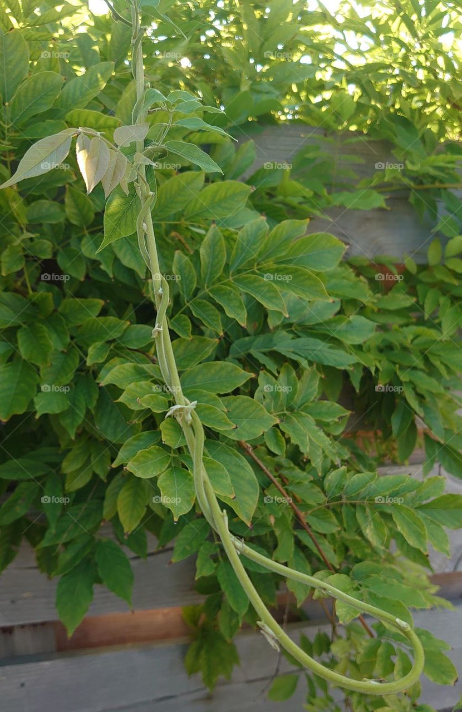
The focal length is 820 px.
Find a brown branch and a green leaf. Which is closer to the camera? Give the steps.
Brown branch: at (297, 514), depth ≈ 87.3 cm
Green leaf: at (237, 479), depth ≈ 70.3 cm
Comparison: 70.3 < 87.3
Closer to the camera: green leaf
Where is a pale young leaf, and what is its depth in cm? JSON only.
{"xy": [96, 163], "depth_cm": 51.7}
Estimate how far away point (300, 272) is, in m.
0.80
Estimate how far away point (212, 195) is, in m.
0.81
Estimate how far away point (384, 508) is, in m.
0.85
